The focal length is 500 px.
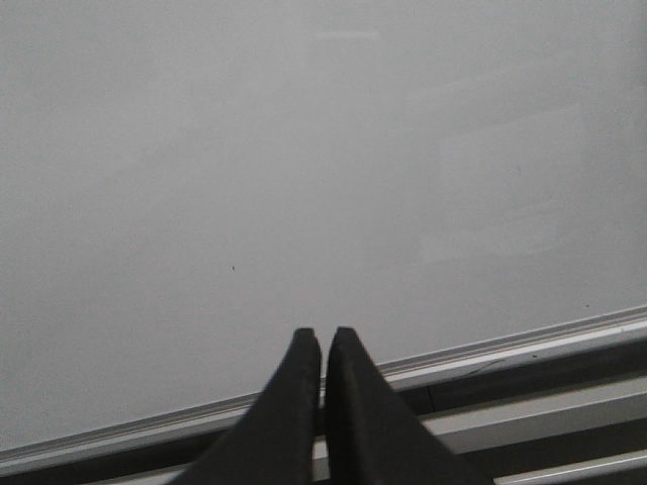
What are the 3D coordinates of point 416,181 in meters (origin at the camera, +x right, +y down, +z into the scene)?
(0.048, -0.021, 0.260)

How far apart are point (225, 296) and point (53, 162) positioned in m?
0.117

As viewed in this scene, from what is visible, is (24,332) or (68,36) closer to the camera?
(68,36)

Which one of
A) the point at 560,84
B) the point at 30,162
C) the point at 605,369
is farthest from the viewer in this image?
the point at 605,369

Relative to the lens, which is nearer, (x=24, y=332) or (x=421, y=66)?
(x=421, y=66)

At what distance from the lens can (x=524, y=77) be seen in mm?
240

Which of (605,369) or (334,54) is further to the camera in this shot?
(605,369)

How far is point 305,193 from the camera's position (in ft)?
0.873

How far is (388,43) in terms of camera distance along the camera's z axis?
23.9cm

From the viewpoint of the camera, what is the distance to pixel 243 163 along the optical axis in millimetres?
263

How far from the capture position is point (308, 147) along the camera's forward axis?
0.258m

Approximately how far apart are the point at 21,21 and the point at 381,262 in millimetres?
218

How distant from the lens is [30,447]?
334 mm

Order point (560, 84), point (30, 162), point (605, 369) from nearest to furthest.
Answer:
1. point (560, 84)
2. point (30, 162)
3. point (605, 369)

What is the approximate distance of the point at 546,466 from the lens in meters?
0.326

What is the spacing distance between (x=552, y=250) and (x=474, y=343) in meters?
0.069

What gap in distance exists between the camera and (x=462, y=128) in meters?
0.249

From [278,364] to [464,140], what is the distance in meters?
0.169

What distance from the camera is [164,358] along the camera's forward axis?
12.04 inches

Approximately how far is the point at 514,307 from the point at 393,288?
6.8 centimetres

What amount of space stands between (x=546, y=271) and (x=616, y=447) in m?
0.139

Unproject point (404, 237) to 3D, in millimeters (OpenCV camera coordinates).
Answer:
(44, 8, 271)

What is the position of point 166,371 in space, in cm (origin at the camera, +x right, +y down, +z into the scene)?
(-9.7, 9.2, 30.9)
